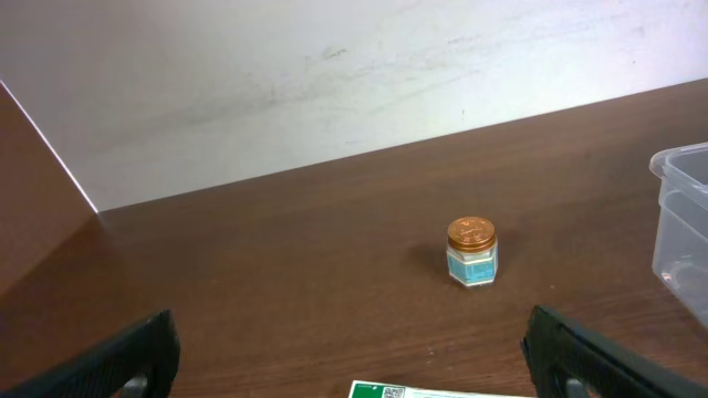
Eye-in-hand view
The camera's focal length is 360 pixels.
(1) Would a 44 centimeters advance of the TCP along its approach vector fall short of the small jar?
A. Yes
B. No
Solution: B
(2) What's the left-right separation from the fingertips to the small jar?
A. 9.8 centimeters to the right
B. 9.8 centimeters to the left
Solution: A
